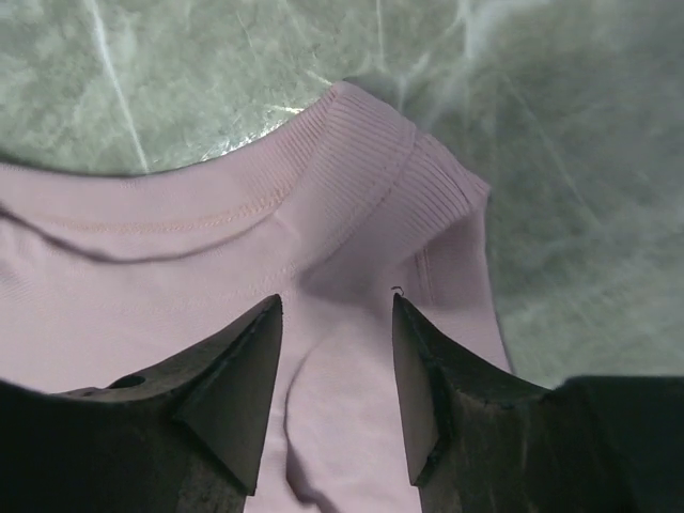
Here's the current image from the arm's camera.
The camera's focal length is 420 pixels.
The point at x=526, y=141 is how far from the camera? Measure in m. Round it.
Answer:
Somewhere near 0.13 meters.
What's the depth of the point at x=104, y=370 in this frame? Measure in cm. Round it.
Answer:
That's 21 centimeters.
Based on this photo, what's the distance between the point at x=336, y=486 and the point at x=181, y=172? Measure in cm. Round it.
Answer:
The distance is about 17 centimeters.
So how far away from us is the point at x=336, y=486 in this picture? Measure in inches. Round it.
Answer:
Around 8 inches.
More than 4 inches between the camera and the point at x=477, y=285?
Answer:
Yes.
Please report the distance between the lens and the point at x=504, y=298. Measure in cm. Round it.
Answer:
15 centimeters, roughly.
